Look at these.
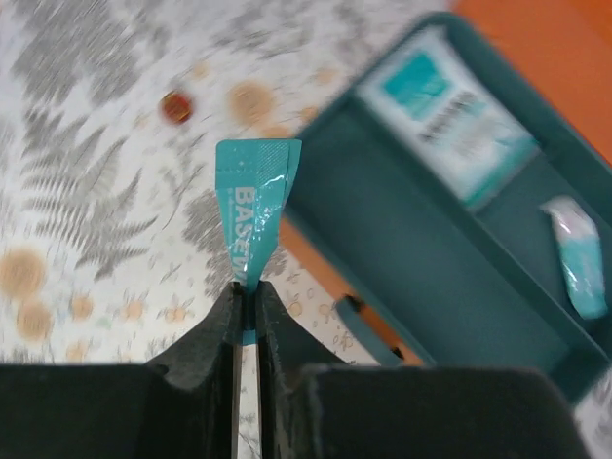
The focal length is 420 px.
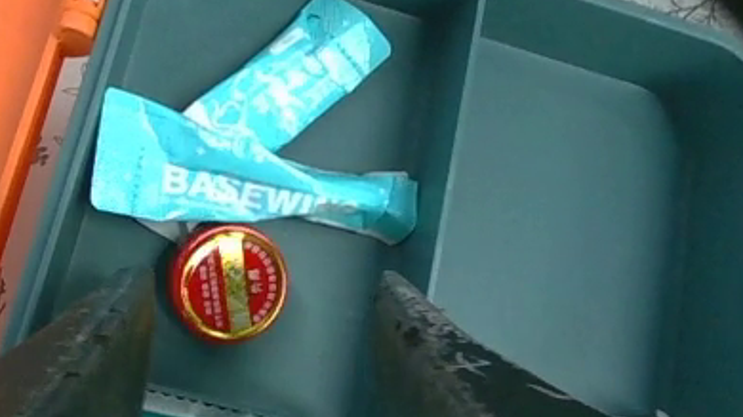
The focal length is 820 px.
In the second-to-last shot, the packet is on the right.
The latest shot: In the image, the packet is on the left.
